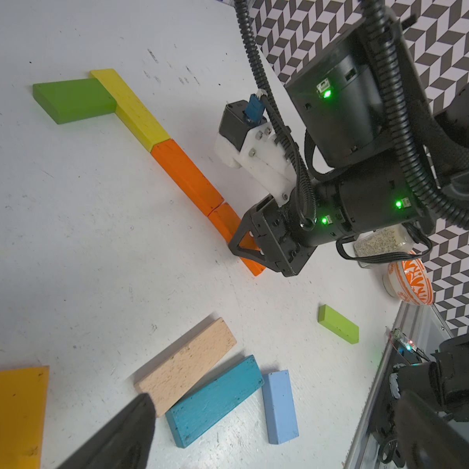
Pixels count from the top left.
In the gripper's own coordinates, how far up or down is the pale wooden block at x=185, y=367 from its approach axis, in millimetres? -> You'd move 97 mm down.
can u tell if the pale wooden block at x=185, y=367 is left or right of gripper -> Left, I think.
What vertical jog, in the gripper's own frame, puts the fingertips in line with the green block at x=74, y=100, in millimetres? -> Move 94 mm up.
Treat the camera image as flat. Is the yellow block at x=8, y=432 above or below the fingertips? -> The yellow block at x=8, y=432 appears below the fingertips in the camera image.
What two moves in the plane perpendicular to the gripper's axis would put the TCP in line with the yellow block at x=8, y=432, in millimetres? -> It's 145 mm left and 66 mm down.
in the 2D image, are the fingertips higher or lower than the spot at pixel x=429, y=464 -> The fingertips are higher in the 2D image.
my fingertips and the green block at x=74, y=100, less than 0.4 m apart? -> Yes
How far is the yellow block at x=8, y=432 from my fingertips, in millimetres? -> 161 mm, roughly.
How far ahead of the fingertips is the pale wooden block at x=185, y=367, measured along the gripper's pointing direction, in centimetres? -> Around 9.4 cm to go.
